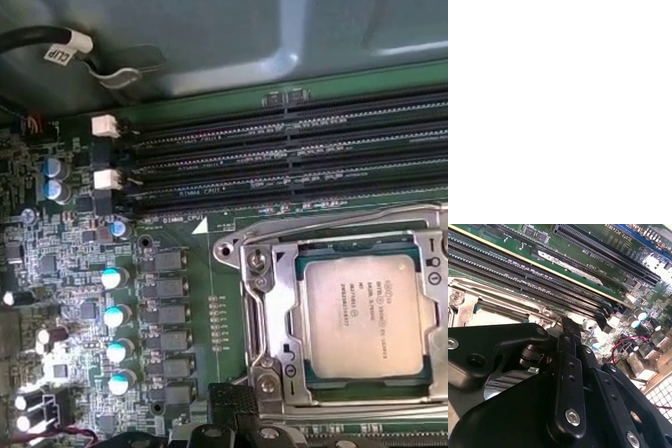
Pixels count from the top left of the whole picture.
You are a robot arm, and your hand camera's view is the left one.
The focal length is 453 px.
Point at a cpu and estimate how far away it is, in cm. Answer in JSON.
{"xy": [364, 318], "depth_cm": 15.8}
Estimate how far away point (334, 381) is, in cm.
16.3
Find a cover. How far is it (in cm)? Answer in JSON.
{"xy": [287, 322], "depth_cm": 16.4}
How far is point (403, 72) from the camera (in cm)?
16.2
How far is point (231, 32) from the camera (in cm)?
14.5
